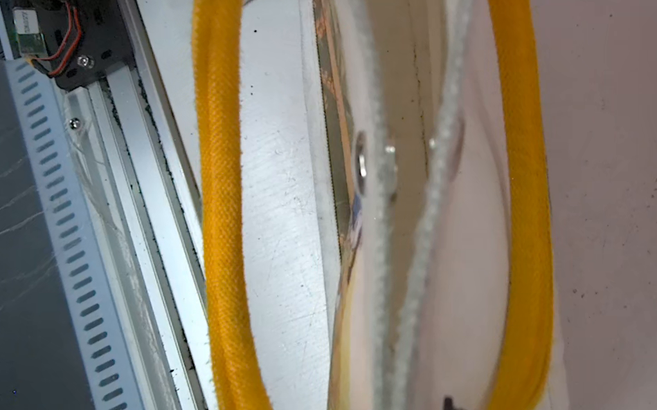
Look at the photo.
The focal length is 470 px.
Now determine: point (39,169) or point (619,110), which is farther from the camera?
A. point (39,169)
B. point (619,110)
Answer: A
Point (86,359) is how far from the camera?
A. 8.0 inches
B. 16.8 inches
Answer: B
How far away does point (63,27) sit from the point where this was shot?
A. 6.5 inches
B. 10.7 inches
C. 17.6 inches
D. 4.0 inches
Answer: C
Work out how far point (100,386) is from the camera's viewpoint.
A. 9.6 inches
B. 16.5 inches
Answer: B
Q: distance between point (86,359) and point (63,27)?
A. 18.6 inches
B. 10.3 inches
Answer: B
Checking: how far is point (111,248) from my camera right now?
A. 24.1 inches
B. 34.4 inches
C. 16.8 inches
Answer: C
